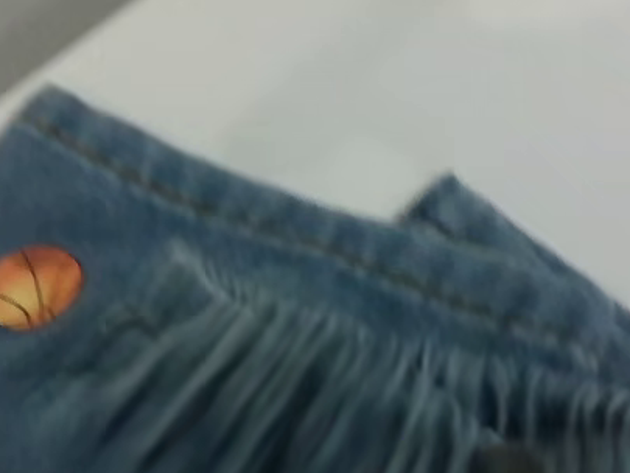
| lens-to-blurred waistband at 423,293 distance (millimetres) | 294 |
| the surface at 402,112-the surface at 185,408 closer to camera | surface at 185,408 |
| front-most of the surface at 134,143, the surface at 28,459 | surface at 28,459 |
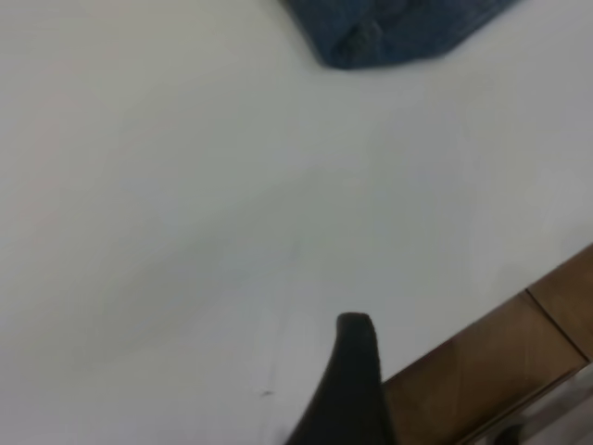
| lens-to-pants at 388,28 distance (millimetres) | 472 |
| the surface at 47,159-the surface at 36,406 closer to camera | surface at 36,406 |
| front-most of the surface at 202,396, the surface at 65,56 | surface at 202,396 |
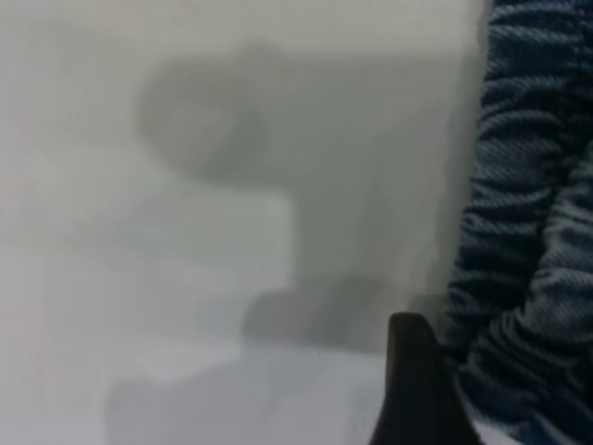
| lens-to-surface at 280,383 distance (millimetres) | 141 |
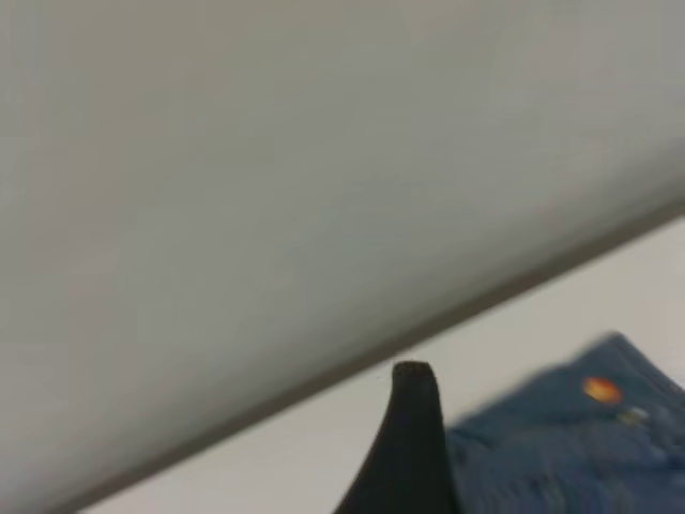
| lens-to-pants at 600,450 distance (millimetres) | 601 |
